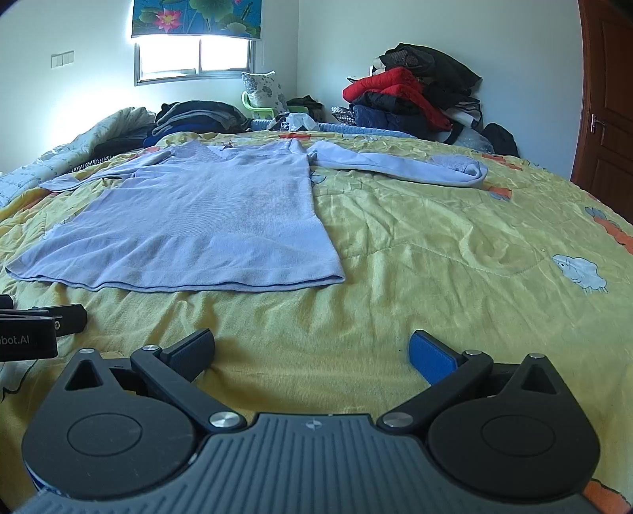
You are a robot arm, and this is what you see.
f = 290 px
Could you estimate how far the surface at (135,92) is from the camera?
155.8cm
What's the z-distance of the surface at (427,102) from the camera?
146.1cm
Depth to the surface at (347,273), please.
19.7cm
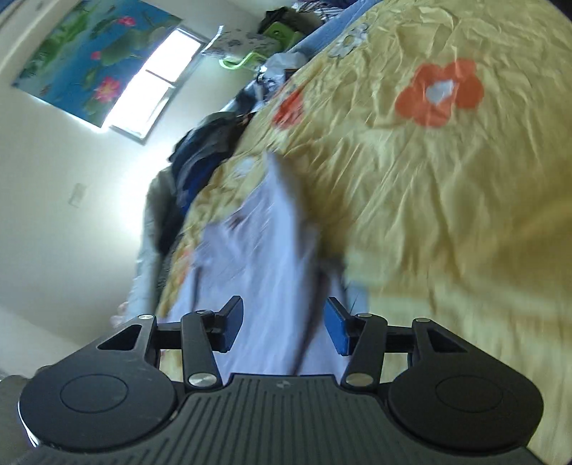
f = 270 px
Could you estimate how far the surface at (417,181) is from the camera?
18.2cm
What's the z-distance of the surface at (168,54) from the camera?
173.0cm
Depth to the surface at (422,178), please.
17.9cm
